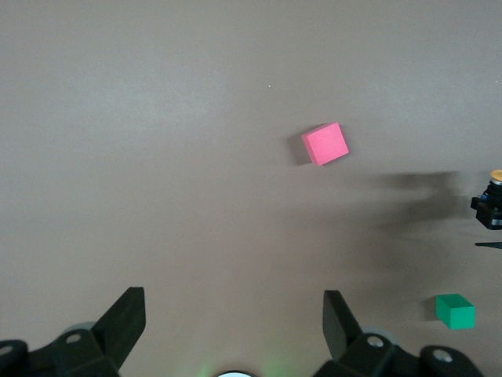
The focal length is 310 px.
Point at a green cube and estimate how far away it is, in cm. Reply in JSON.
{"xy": [455, 312], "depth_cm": 61.8}
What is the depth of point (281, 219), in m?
0.632
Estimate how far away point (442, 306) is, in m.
0.644
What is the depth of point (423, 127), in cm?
59.5
